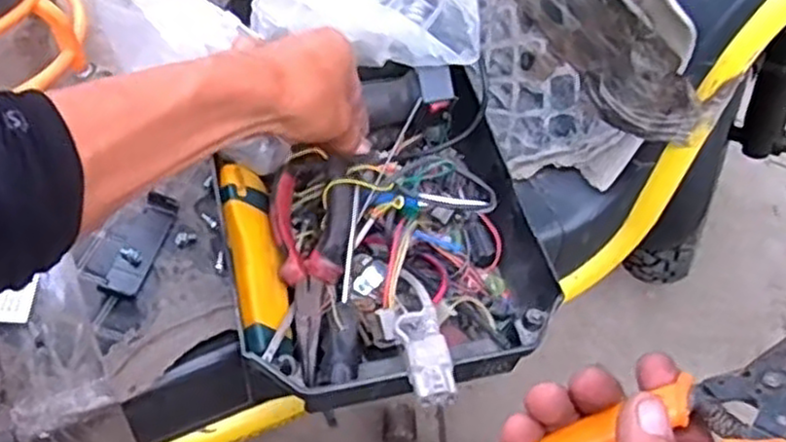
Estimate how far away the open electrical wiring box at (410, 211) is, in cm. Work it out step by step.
Edges: (370, 69), (478, 378)
Actual size ≈ 23.3 cm
Apparent size = sqrt((478 - 370)^2 + (378 - 69)^2) = 327 px
Focal length ≈ 740 px
Distance from the camera = focal length * actual size / apparent size = 740 * 23.3 / 327 = 52.7 cm
